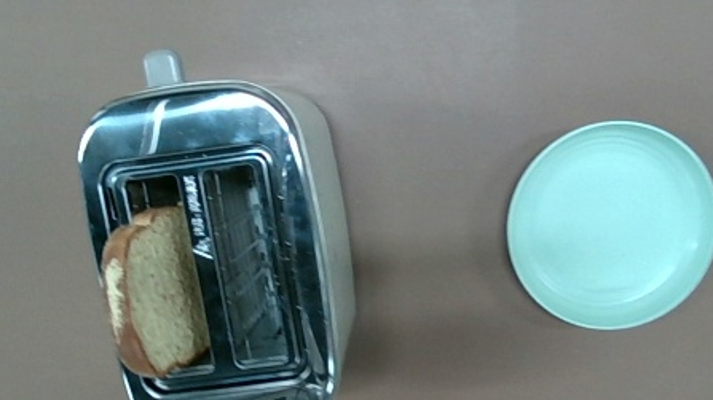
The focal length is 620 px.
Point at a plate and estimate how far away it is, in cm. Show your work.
Location: (616, 209)
Edges: (614, 121), (614, 329)
Span in pixels = 329 - 121 = 208 px
True span ~ 19.9 cm
Distance = focal length * true span / span in pixels = 620 * 19.9 / 208 = 59.3 cm
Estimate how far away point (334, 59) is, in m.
0.57
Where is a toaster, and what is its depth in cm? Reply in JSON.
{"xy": [230, 150], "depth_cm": 40.5}
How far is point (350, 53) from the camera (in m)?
0.57
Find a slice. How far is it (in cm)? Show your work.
Location: (152, 284)
Edges: (138, 214), (168, 374)
Span in pixels = sqrt((168 - 138)**2 + (374 - 214)**2) = 163 px
True span ~ 10.7 cm
Distance = focal length * true span / span in pixels = 620 * 10.7 / 163 = 40.7 cm
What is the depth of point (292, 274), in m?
0.42
